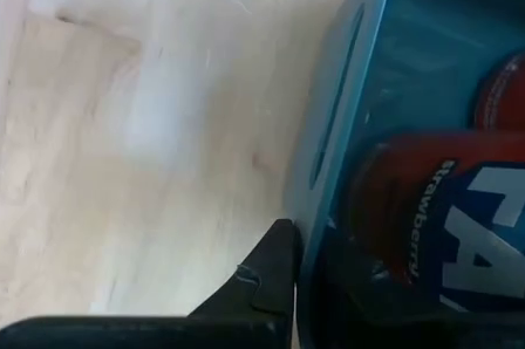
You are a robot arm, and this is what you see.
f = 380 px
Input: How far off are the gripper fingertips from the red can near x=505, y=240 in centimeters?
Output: 4.9
